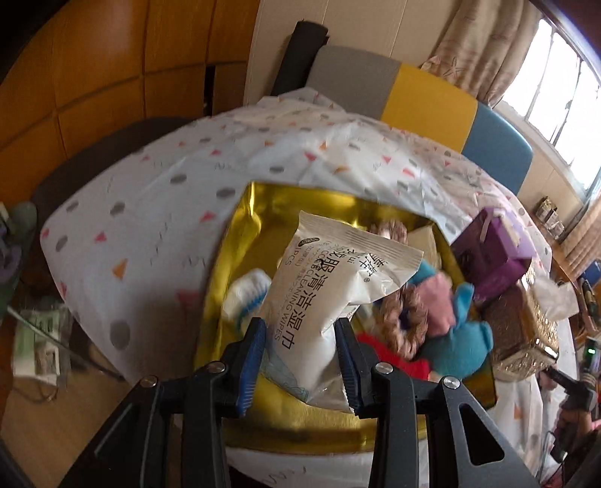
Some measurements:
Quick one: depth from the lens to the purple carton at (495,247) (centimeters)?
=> approx. 20.8 cm
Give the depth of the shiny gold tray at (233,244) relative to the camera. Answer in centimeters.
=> approx. 24.4 cm
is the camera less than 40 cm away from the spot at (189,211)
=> yes
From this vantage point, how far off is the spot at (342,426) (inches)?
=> approx. 6.4 in
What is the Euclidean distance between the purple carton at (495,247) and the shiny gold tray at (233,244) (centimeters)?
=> approx. 31.8 cm
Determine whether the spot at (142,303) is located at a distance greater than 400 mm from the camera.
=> no
